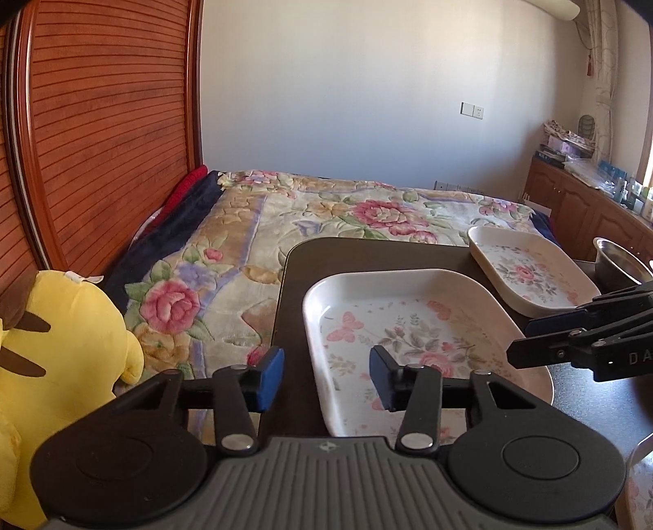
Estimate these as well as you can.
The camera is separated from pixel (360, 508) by 42 millimeters.
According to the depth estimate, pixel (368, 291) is 226 millimeters from the camera.
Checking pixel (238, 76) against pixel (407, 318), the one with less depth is pixel (407, 318).
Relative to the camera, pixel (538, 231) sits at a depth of 1092 millimeters.
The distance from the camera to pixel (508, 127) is 1662 millimeters.
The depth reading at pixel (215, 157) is 1847 millimeters.
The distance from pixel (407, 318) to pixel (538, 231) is 1257 millimeters.
